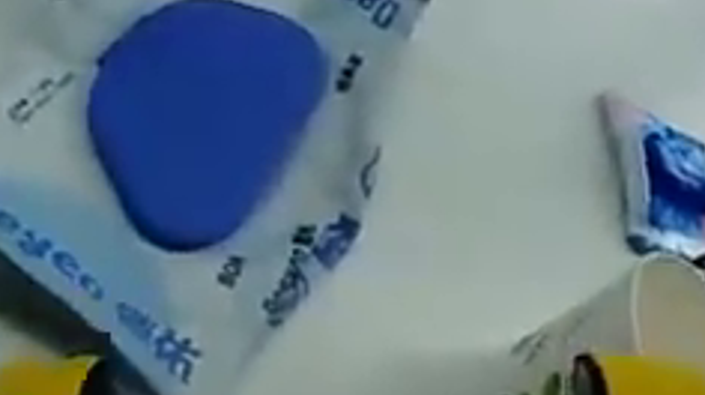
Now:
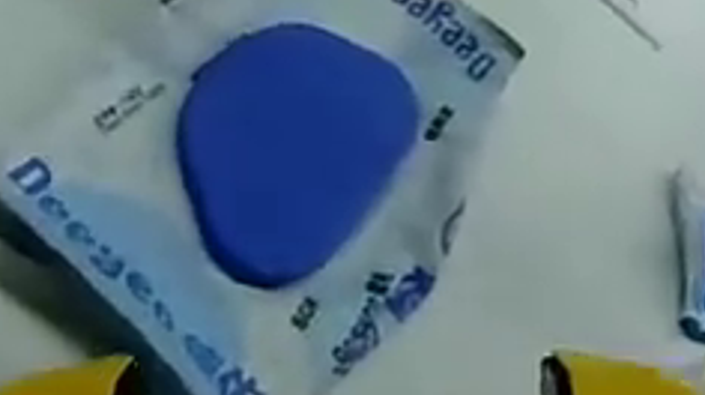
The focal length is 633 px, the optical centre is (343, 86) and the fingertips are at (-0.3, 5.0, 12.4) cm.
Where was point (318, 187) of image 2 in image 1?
[231, 149]
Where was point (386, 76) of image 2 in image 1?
[290, 35]
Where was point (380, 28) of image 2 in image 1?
out of view
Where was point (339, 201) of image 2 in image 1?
[253, 162]
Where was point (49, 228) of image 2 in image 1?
out of view
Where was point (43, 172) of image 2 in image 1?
out of view
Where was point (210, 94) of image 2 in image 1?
[116, 76]
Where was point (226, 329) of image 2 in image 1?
[155, 294]
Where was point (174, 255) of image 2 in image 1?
[98, 231]
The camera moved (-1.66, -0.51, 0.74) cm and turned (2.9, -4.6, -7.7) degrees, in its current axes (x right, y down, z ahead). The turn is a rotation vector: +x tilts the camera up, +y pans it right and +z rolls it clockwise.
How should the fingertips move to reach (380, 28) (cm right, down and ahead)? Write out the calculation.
In image 1: out of view, so can't triangulate
Estimated depth ~ 26.4 cm
Right of the camera = (x - centre x) * depth / focal length = (380 - 343) * 26.4 / 633 = 1.5 cm
Down from the camera = (y - centre y) * depth / focal length = (28 - 86) * 26.4 / 633 = -2.4 cm
Offset = (right, down, depth) - fingertips = (1.5, -2.4, 26.4) - (-0.3, 5.0, 12.4) = (1.8, -7.4, 14.0) cm
Is that point where the fingertips would close? no
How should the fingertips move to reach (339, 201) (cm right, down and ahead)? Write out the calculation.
In image 1: (253, 162)
Lens distortion: small
Without the rotation = (253, 162) rotated by (-2.9, 4.6, 7.7) degrees = (292, 184)
Disparity in x = 292 - 339 = -47 px
Pixels from centre = 292 - 343 = -51 px
Depth = (focal length * move right - pixels from centre * move ahead) / disparity = (633 * (-1.66) - (-51) * 0.74) / (-47) = (-1050.78 - (-37.74)) / (-47) = -1013.04 / (-47) = 21.6 cm
Right of the camera = (x - centre x) * depth / focal length = (339 - 343) * 21.6 / 633 = -0.1 cm
Down from the camera = (y - centre y) * depth / focal length = (201 - 86) * 21.6 / 633 = 3.9 cm
Offset = (right, down, depth) - fingertips = (-0.1, 3.9, 21.6) - (-0.3, 5.0, 12.4) = (0.2, -1.1, 9.2) cm
Is that point where the fingertips would close? no
